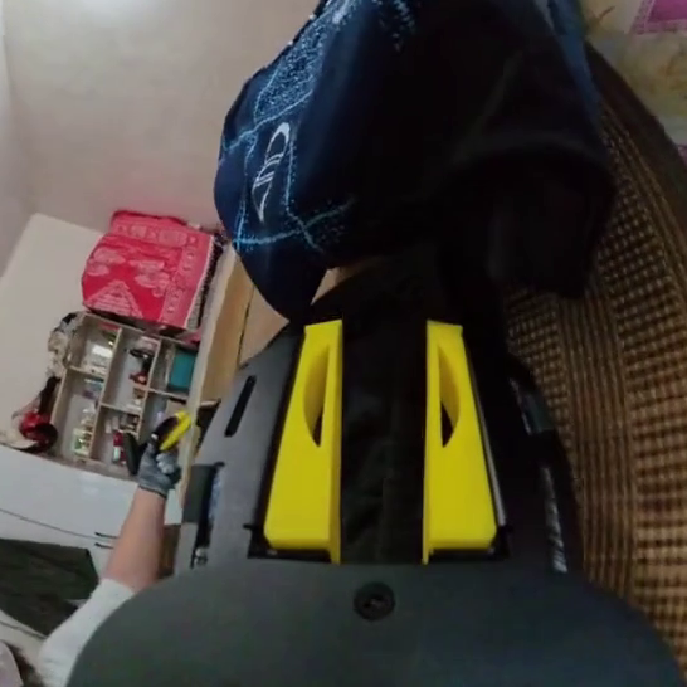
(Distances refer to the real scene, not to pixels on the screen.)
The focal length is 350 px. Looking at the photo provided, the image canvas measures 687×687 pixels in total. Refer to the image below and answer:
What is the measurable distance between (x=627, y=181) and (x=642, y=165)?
1.3cm

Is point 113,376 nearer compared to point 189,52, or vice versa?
point 189,52

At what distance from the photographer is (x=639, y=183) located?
13.4cm

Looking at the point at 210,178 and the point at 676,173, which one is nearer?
the point at 676,173

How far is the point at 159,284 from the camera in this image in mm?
2614

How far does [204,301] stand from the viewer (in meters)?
2.769

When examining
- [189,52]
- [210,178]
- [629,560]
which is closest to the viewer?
[629,560]

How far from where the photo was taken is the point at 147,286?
2586mm

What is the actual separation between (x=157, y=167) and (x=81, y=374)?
170.7 cm

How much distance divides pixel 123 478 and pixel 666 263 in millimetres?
2825

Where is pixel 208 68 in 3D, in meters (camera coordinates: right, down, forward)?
(-0.764, -1.427, 1.488)

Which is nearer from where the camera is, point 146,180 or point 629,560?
point 629,560

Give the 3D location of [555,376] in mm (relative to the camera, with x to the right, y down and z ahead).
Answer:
(110, 18, 164)

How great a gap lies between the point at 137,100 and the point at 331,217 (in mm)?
2350

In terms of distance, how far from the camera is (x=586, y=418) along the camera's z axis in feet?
0.468

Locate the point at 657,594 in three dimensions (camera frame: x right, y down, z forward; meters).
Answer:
(0.122, 0.105, 0.086)

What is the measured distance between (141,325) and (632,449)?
3094mm

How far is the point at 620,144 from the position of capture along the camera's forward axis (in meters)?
0.145

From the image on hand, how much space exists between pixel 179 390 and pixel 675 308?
311.5 cm

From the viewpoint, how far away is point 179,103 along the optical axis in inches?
66.81

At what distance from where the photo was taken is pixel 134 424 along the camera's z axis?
2.599 meters

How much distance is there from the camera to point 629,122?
140mm

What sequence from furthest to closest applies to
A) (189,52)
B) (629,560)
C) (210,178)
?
(210,178) > (189,52) > (629,560)
